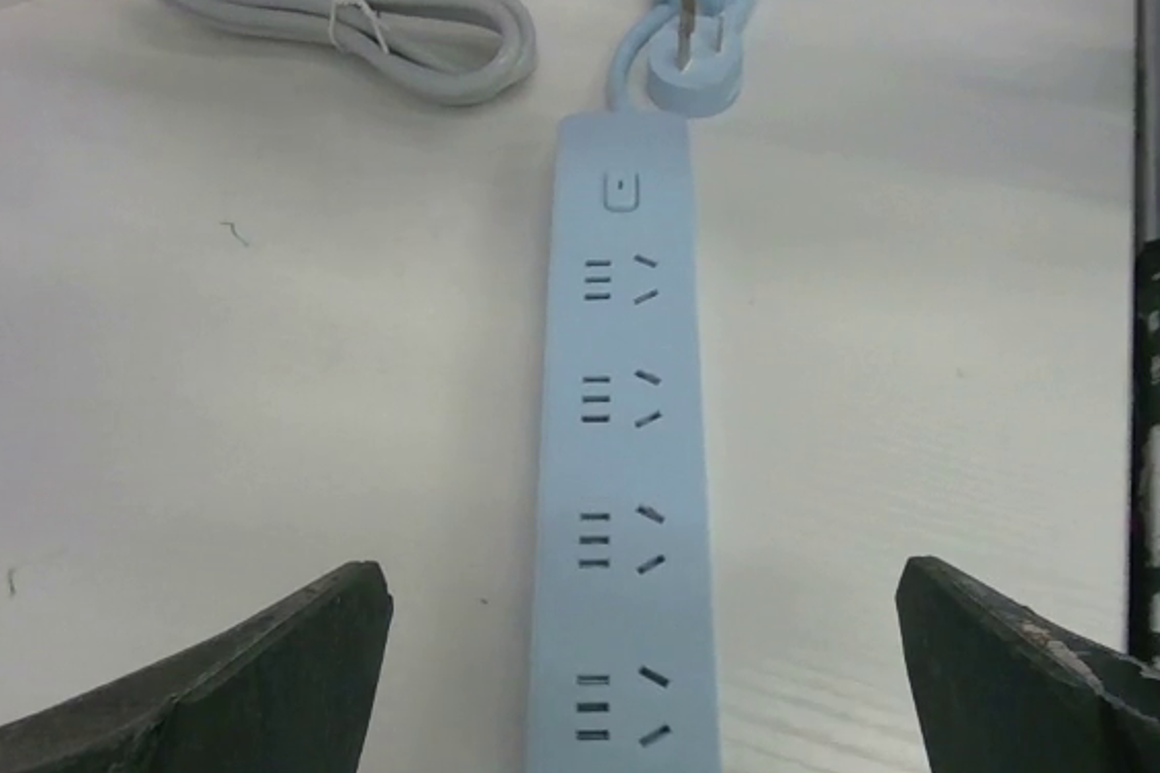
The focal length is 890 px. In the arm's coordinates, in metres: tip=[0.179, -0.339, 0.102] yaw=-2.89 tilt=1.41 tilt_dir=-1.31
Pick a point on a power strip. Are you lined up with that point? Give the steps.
Power strip: at (625, 689)
Spot straight below the gripper: (664, 689)
Gap right in the image ≈ -0.009 m
Gap up in the image ≈ 0.000 m
Image right, in the arm's axes = (cos(yaw), sin(yaw)) = (cos(-2.89), sin(-2.89)) = (-0.969, -0.249)
Image up, in the arm's axes = (-sin(yaw), cos(yaw)) = (0.249, -0.969)
Move = gap right × image right + gap up × image up = -0.009 × (-0.969, -0.249) + 0.000 × (0.249, -0.969) = (0.009, 0.002) m
Target = tip + move = (0.179, -0.339) + (0.009, 0.002) = (0.188, -0.337) m
Length of the move = √(0.009² + 0.002²) = 0.009 m
Lined up (within 0.02 m)? 0.009 < 0.02, so yes
